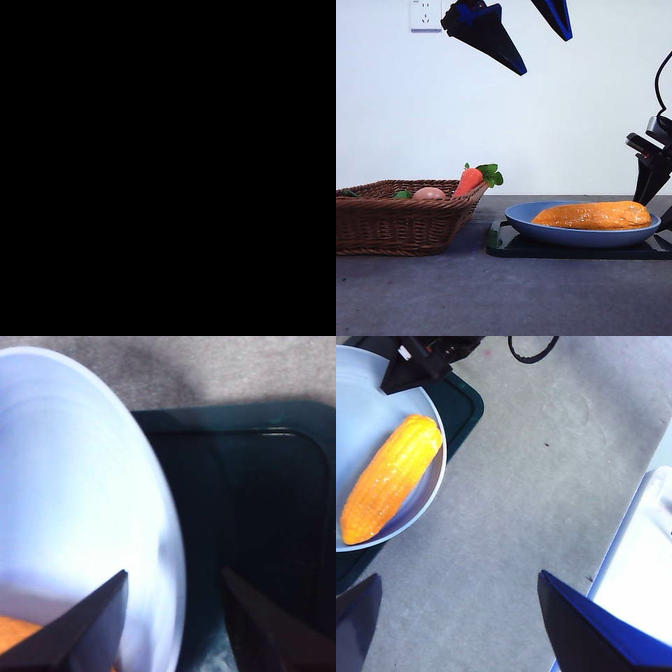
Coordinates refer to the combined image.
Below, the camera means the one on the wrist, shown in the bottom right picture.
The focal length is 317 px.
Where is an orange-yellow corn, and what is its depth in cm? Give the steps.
Pixel: (391, 476)
Opposite edges: (344, 542), (432, 419)
Size in pixels = √((432 − 344)² + (542 − 419)²) = 151 px
Actual size ≈ 14.2 cm
Distance from the camera = focal length × actual size / size in pixels = 317 × 14.2 / 151 = 29.8 cm
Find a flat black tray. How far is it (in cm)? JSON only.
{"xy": [466, 403], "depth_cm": 37.4}
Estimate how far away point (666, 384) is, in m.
0.461
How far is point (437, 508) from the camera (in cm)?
34.1
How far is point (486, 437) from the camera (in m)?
0.375
